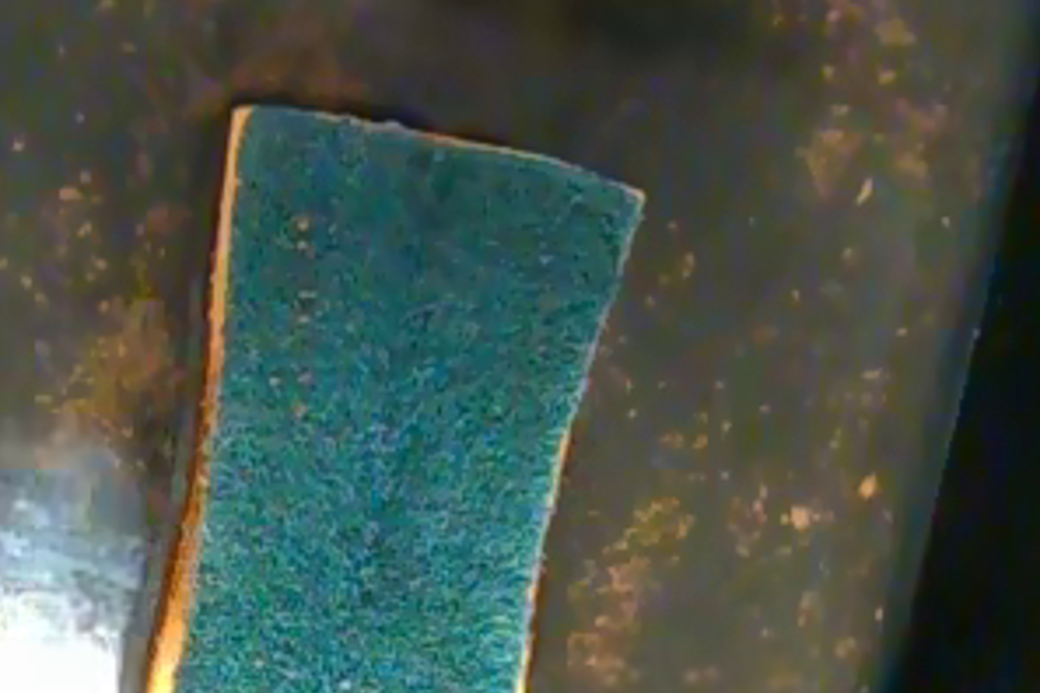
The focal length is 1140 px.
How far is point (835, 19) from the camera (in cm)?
16.6
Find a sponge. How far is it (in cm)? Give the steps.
Pixel: (421, 250)
Opposite edges: (198, 442), (550, 500)
Apparent size = √((550 - 198)² + (500 - 442)²) = 357 px
Real size ≈ 4.5 cm
Distance = focal length × real size / apparent size = 1140 × 4.5 / 357 = 14.4 cm
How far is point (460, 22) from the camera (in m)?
0.16
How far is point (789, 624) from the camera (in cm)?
18.0
